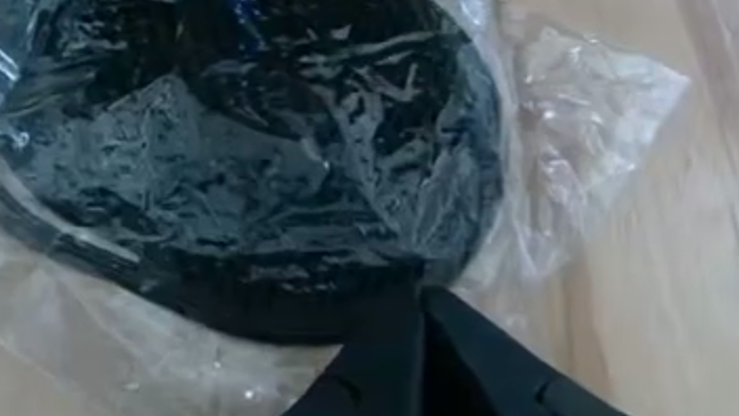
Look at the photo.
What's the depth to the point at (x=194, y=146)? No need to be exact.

11 cm

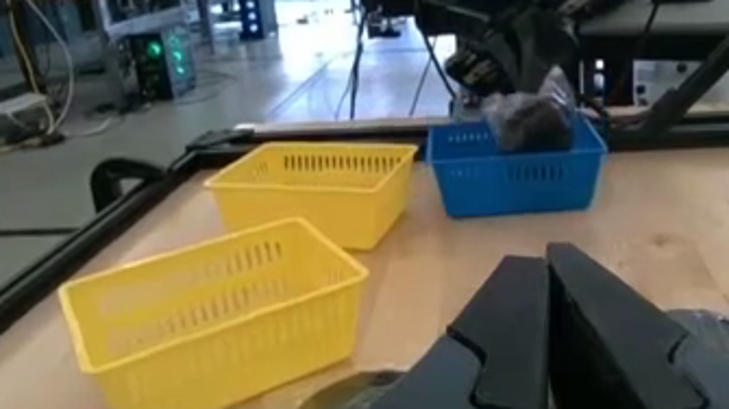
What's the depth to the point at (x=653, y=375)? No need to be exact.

6 cm

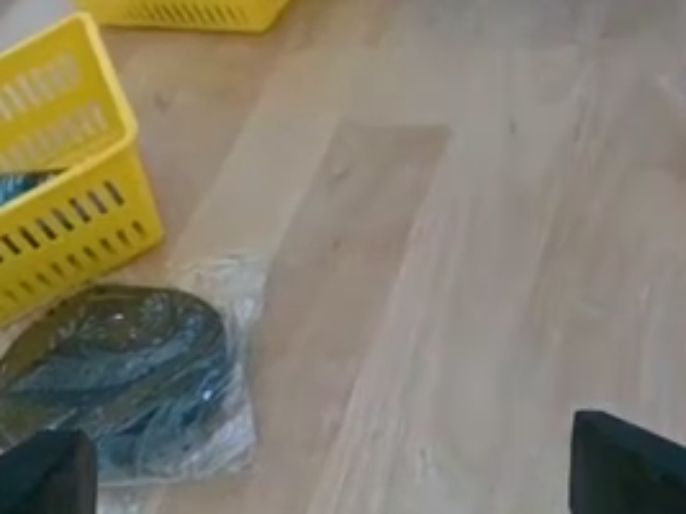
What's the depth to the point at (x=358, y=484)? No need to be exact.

24 cm

